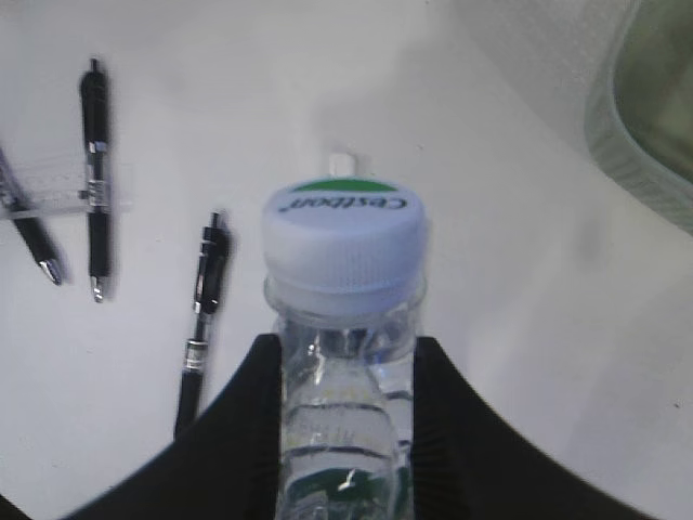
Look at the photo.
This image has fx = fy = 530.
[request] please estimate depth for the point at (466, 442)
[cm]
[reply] 7.6 centimetres
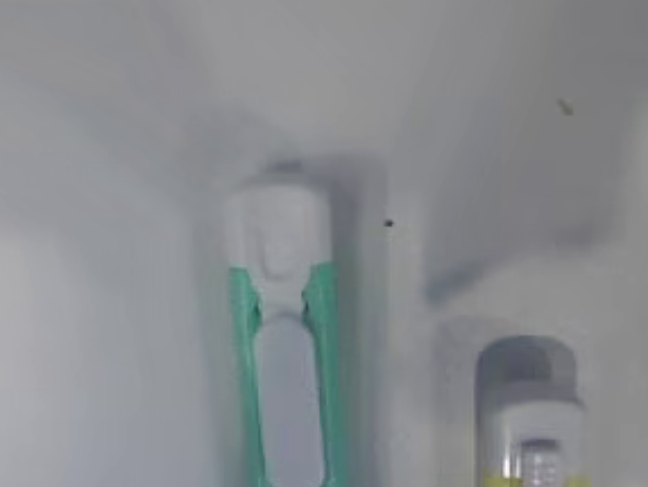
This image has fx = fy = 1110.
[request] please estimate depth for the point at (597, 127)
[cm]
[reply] 16.6 centimetres
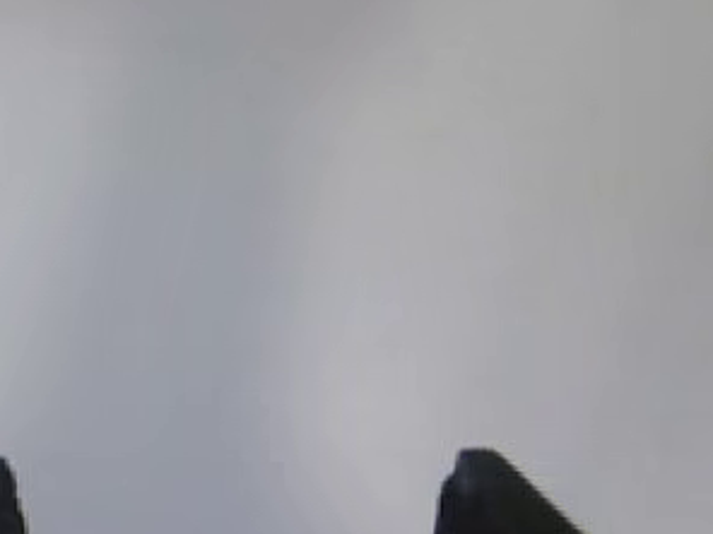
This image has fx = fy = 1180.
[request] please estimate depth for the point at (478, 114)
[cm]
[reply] 26.3 centimetres
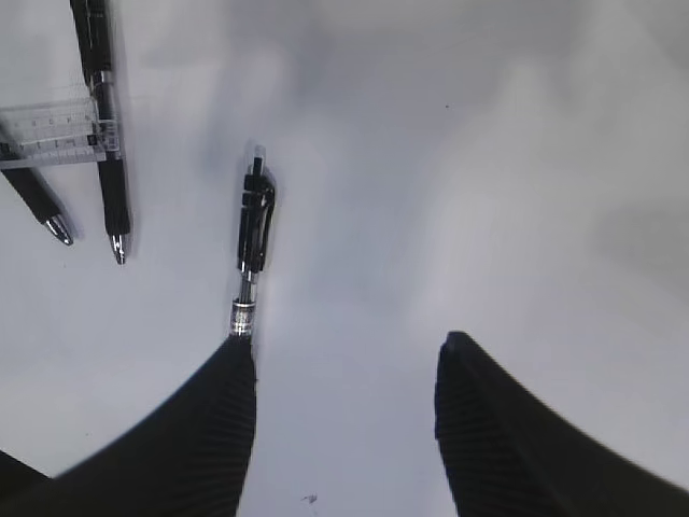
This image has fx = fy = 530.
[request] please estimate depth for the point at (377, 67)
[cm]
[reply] 25.3 centimetres
